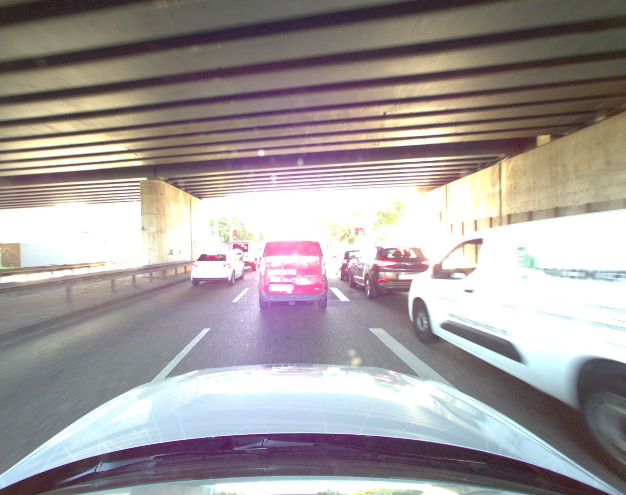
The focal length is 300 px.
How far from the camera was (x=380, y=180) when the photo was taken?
18.1m

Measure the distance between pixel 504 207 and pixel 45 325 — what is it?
15235mm

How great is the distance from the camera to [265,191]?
2044 cm

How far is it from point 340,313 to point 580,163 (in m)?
8.52

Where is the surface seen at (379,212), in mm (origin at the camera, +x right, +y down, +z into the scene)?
(14940, -8073, 72316)

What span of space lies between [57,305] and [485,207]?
52.2ft

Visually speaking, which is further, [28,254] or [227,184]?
[28,254]

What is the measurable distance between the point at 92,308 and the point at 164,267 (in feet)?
18.8

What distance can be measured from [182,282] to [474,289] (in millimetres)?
12160

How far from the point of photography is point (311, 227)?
80.2m

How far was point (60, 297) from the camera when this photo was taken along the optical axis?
8.13m

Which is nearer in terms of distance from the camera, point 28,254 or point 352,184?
point 352,184

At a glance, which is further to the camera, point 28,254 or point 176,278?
point 28,254

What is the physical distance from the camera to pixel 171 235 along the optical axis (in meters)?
15.3

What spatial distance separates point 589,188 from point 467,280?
8363 mm

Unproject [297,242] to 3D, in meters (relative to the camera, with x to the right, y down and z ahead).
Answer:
(-0.42, -0.11, 7.50)

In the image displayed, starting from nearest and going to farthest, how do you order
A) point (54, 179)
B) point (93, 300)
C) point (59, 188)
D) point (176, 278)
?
point (93, 300) < point (176, 278) < point (54, 179) < point (59, 188)

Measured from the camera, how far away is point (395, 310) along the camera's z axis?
24.8ft

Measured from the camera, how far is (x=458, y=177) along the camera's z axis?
61.0 ft

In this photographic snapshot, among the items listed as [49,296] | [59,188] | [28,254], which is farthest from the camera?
[28,254]

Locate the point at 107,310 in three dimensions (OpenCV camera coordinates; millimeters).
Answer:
(-5206, 1577, 7155)

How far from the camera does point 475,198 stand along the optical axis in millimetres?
14773

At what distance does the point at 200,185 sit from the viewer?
58.1 ft
